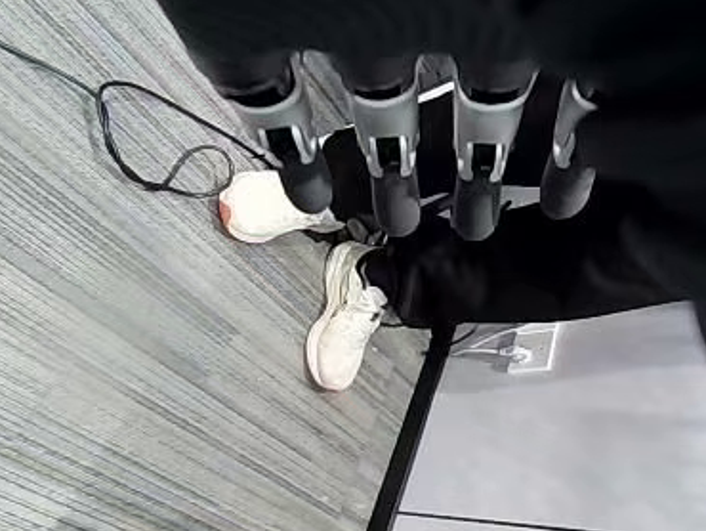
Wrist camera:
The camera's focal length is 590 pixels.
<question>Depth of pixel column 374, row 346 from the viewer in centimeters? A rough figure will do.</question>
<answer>approx. 108 centimeters</answer>
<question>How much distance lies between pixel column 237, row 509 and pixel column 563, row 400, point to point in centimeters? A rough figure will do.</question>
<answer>approx. 51 centimeters</answer>
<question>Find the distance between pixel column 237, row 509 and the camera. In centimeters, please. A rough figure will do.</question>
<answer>approx. 85 centimeters</answer>
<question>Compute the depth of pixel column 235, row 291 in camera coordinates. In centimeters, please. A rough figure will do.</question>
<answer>approx. 88 centimeters</answer>
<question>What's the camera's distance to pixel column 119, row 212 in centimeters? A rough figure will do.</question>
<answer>approx. 77 centimeters</answer>
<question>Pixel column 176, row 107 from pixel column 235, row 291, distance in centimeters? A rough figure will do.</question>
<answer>approx. 25 centimeters</answer>
